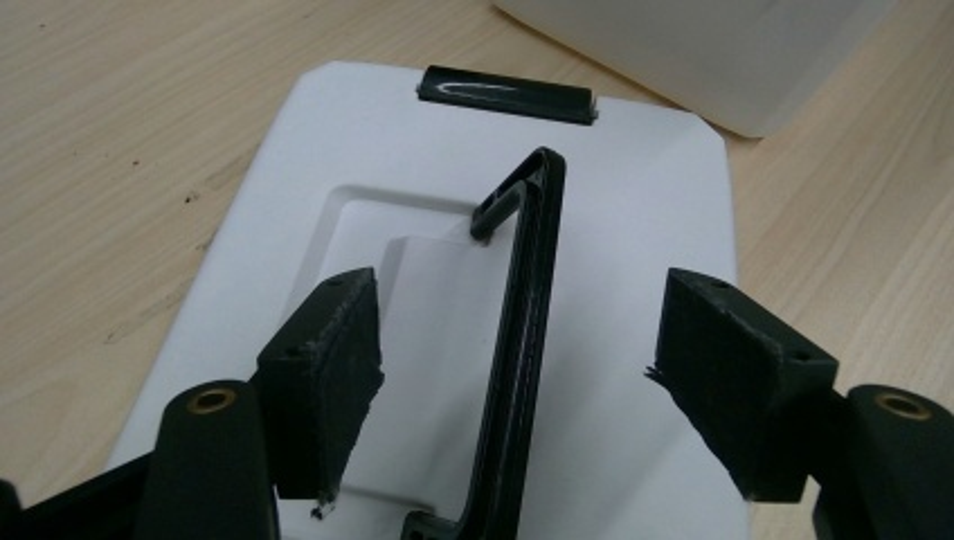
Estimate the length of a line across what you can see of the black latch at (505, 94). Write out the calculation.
Actual size: about 6.7 cm
Opposite edges: (422, 82), (594, 108)
Size in the image = sqrt((594 - 422)^2 + (108 - 82)^2) = 174 px
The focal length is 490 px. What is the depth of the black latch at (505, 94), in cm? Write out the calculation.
Distance = focal length * actual size / size in the image = 490 * 6.7 / 174 = 18.9 cm
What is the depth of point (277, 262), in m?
0.162
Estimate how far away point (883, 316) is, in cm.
18.3
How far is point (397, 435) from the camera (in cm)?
14.2
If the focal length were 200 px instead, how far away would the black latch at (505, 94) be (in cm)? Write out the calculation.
Distance = focal length * actual size / size in the image = 200 * 6.7 / 174 = 7.7 cm
